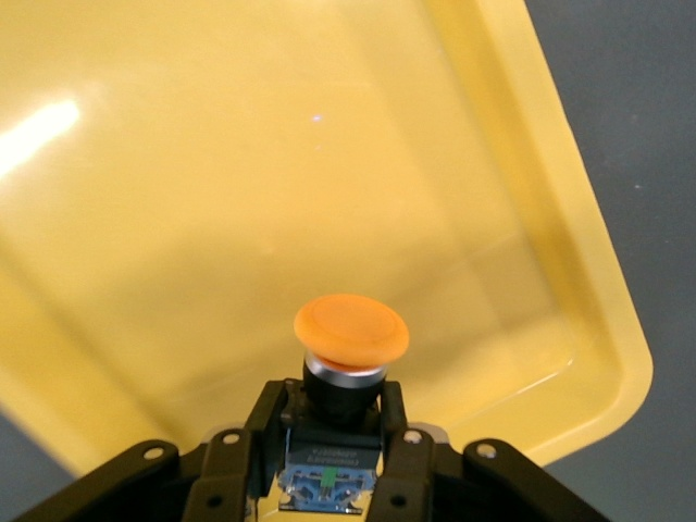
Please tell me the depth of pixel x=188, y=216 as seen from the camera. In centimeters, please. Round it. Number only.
19

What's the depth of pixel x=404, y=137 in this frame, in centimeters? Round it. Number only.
18

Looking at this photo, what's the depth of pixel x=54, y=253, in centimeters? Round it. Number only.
19

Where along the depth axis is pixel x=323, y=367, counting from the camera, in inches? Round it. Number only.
5

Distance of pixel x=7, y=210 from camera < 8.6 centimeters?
No

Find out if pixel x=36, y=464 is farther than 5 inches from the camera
Yes

